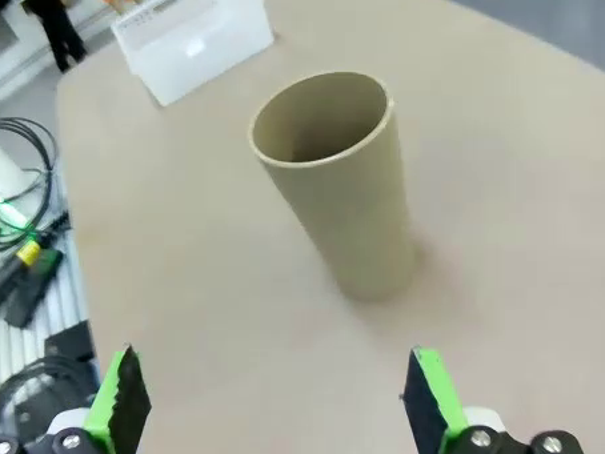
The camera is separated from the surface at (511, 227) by 14.5 inches.
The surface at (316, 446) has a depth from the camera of 12.1 inches.
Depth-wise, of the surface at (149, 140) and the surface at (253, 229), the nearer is the surface at (253, 229).
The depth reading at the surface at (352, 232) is 11.6 inches.
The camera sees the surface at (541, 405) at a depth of 10.9 inches.
